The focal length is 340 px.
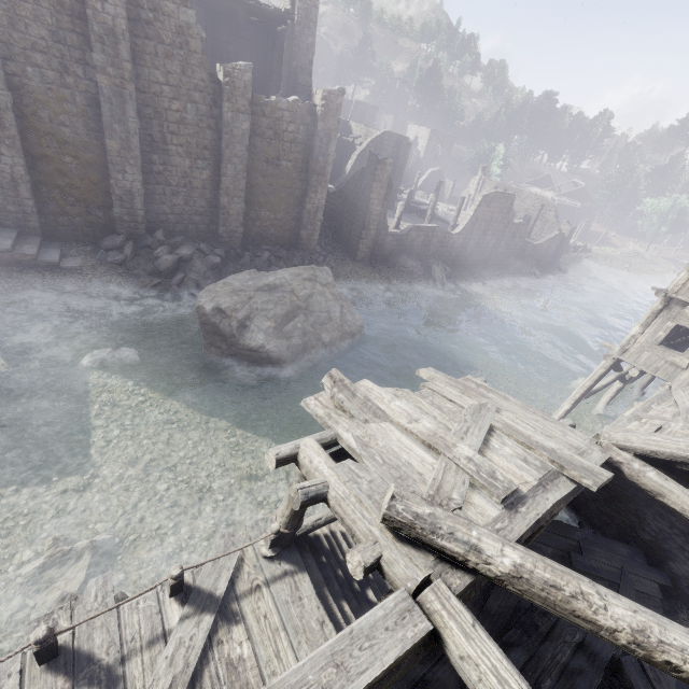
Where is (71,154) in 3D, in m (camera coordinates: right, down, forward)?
(-12.10, -8.42, 15.27)

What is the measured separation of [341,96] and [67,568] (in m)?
22.2

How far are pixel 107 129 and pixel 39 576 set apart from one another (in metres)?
16.8

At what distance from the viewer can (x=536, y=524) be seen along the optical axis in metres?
4.91

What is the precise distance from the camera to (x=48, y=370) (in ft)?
38.6

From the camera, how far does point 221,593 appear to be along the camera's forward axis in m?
5.48

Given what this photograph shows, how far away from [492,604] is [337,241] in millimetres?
25211

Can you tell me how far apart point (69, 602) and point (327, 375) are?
16.7 feet

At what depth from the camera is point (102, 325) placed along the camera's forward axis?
559 inches

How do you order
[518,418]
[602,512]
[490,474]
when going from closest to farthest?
[490,474] → [518,418] → [602,512]

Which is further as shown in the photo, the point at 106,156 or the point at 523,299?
the point at 523,299

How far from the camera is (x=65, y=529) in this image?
26.5 feet

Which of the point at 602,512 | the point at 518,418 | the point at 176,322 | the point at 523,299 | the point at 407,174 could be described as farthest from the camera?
the point at 407,174

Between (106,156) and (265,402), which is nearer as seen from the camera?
(265,402)

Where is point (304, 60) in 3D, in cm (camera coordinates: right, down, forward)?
(-246, -1728, 2098)

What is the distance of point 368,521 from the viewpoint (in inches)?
157

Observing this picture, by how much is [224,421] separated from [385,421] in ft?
26.3

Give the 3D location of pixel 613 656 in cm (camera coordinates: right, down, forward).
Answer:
(478, 554, 613)

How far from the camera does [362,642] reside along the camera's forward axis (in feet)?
9.48

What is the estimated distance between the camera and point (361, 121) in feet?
164

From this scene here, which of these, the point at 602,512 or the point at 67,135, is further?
the point at 67,135

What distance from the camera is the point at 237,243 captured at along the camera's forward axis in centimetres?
2067

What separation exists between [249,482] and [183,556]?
8.04 feet
